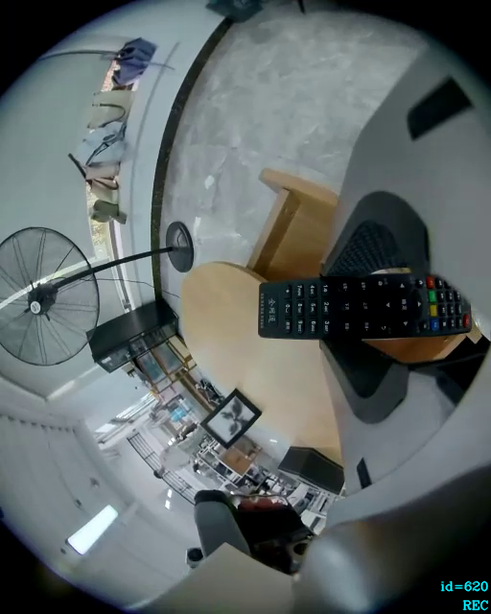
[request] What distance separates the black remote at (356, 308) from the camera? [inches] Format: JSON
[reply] {"answer_in": 3.3}
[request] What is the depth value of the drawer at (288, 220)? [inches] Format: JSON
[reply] {"answer_in": 8.8}
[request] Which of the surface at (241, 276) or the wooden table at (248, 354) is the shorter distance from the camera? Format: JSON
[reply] {"answer": "surface at (241, 276)"}
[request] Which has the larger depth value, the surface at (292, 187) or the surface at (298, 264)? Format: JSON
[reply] {"answer": "surface at (298, 264)"}
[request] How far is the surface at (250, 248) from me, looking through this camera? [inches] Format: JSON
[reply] {"answer_in": 28.4}
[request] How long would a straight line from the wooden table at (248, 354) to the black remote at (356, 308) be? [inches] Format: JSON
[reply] {"answer_in": 9.2}
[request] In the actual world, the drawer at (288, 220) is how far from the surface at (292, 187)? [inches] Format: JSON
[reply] {"answer_in": 2.6}
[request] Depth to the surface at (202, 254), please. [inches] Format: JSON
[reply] {"answer_in": 38.2}
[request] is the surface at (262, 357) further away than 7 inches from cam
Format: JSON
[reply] {"answer": true}
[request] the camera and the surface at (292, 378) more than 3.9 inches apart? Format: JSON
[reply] {"answer": true}
